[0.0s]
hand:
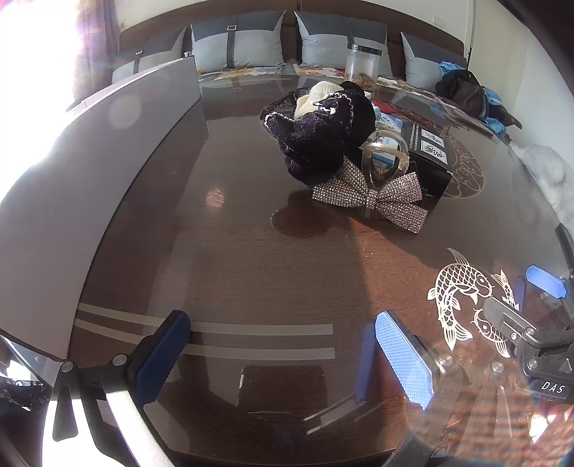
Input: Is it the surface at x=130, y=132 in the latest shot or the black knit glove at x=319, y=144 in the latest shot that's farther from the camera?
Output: surface at x=130, y=132 in the latest shot
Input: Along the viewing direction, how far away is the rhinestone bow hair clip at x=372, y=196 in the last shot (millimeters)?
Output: 132
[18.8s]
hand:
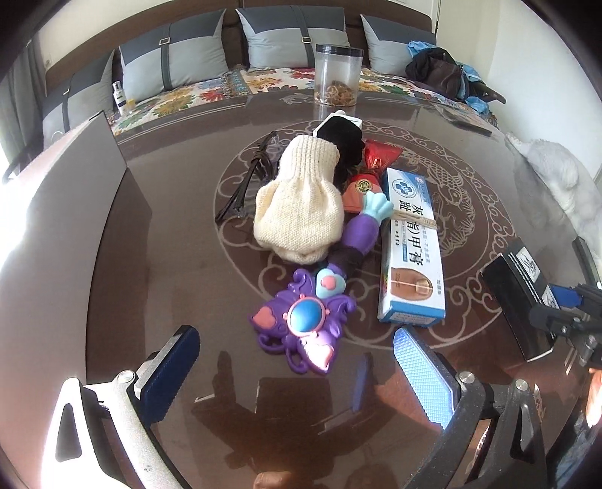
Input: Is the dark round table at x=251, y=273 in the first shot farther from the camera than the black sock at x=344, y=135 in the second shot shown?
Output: no
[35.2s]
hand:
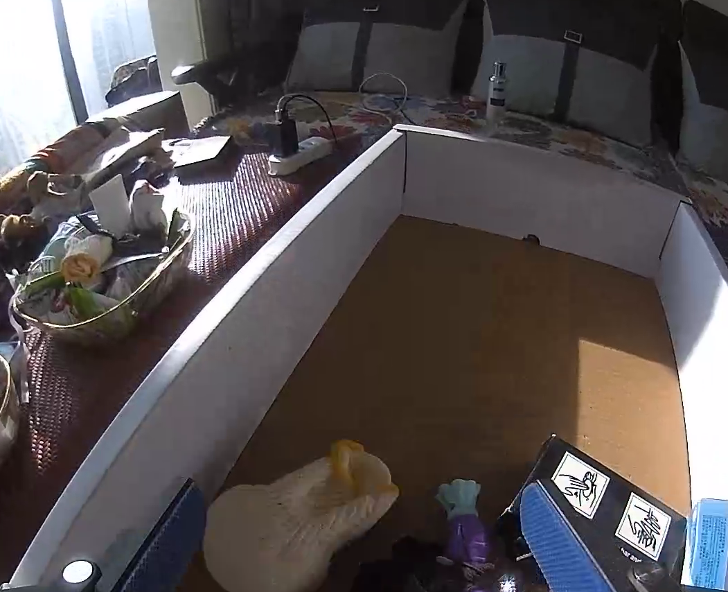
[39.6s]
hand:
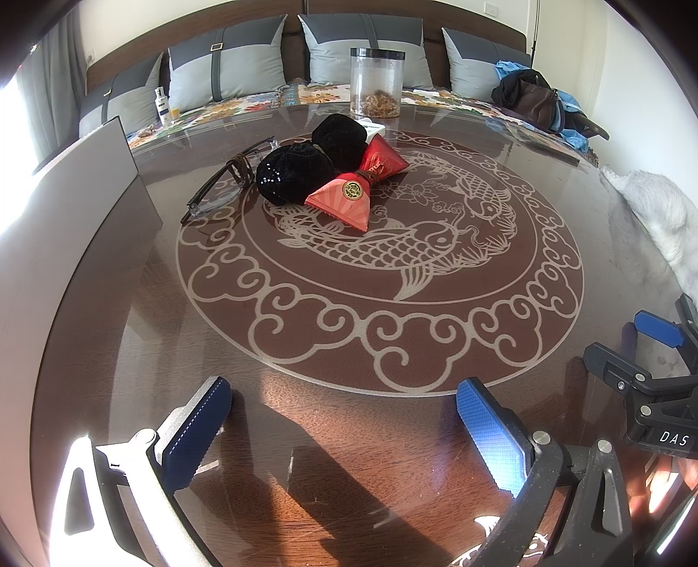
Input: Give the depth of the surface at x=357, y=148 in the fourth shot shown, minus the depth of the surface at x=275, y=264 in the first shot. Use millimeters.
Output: 70
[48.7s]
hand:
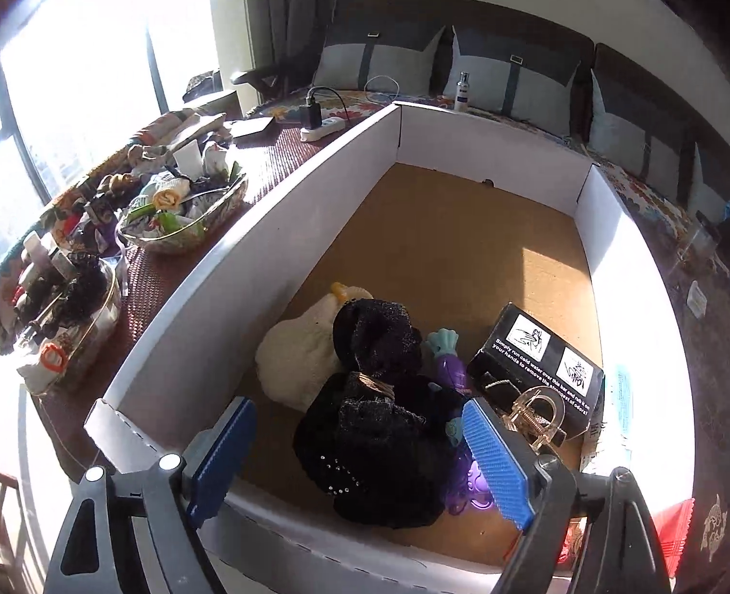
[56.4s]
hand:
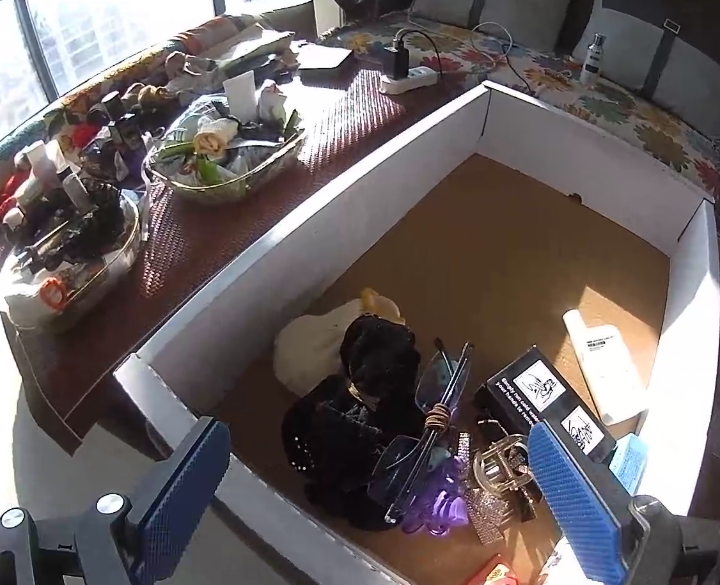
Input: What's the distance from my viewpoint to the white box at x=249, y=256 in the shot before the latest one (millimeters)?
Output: 173
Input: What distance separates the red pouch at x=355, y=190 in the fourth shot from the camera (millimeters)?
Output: 168
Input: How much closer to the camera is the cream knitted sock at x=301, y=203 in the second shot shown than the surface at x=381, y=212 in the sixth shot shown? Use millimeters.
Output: 215
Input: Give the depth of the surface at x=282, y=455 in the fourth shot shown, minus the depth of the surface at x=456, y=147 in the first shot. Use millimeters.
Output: -154
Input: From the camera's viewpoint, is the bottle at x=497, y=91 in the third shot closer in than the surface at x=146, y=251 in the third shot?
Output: no
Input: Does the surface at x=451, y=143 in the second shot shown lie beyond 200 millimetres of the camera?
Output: yes
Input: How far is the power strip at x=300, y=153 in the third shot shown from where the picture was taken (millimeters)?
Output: 743
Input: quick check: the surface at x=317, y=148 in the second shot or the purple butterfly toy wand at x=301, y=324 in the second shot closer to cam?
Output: purple butterfly toy wand at x=301, y=324 in the second shot
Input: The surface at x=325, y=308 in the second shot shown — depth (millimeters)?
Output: 125
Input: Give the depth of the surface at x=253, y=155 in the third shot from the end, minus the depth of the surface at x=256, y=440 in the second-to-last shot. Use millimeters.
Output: 80
